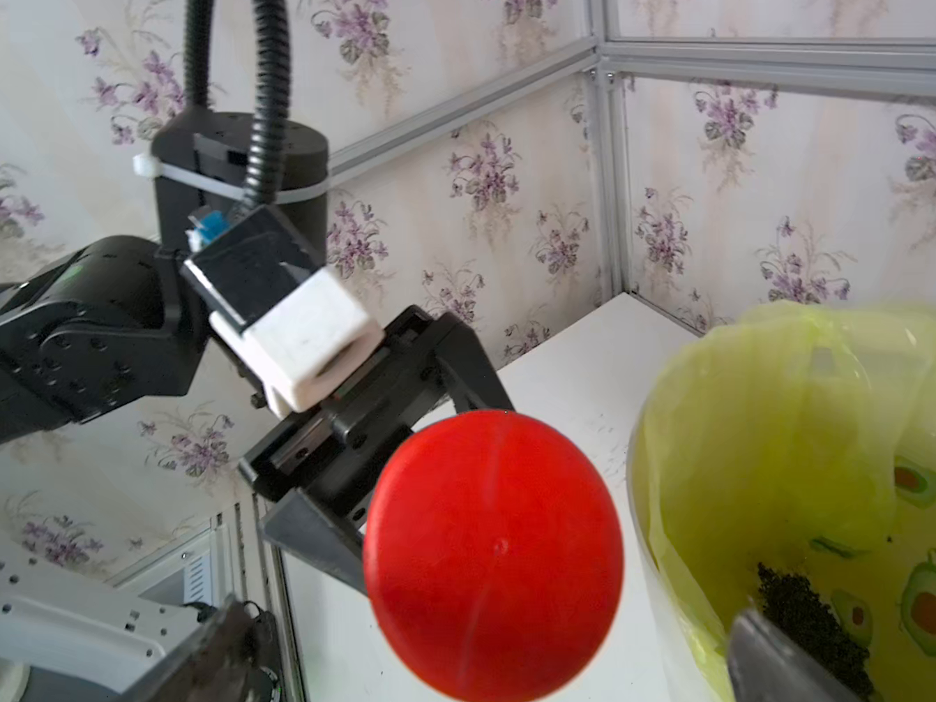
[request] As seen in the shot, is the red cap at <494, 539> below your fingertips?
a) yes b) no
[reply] b)
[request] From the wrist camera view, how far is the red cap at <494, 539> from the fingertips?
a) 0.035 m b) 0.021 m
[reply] b)
